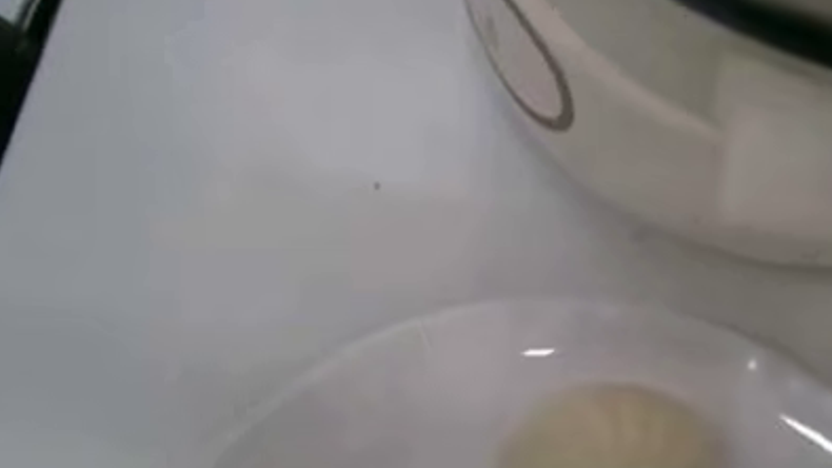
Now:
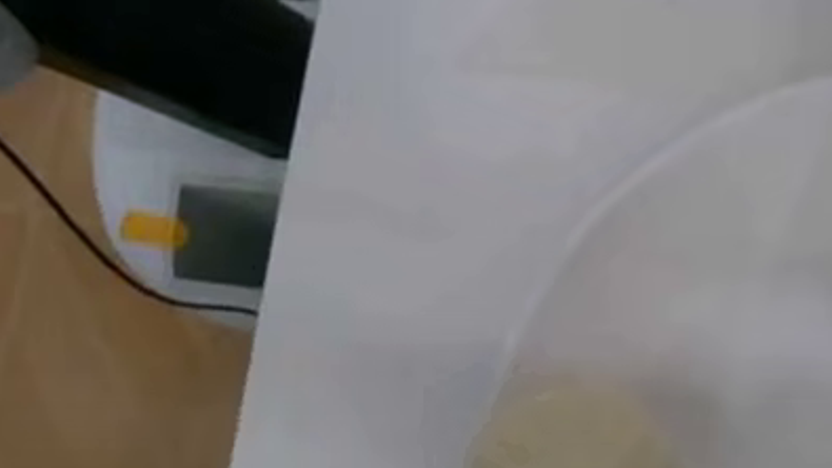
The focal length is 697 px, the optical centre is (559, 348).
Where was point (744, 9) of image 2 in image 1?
[438, 202]
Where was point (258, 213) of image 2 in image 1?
hidden
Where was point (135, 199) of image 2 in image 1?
out of view
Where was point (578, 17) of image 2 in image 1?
[278, 191]
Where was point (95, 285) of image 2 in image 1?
out of view
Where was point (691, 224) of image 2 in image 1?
[355, 415]
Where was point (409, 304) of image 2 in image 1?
out of view
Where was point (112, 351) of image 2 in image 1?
out of view
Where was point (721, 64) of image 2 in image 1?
[411, 252]
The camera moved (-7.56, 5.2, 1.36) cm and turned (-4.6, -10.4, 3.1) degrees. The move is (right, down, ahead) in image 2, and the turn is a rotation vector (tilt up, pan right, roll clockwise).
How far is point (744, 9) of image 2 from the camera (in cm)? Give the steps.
Same point in image 1: (438, 202)
Lens distortion: small
Without the rotation = (438, 202) rotated by (4.6, 10.4, -3.1) degrees = (555, 149)
Disparity in x = 555 − 744 = -189 px
Pixels from centre = 555 − 559 = -4 px
Depth = (focal length × move right − pixels from centre × move ahead) ÷ disparity = (697 × (-7.56) − (-4) × 1.36) ÷ (-189) = (-5269.32 − (-5.44)) ÷ (-189) = -5263.88 ÷ (-189) = 27.9 cm
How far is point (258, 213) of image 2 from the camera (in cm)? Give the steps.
Same point in image 1: hidden, so can't triangulate
Depth by eye ≈ 82.4 cm
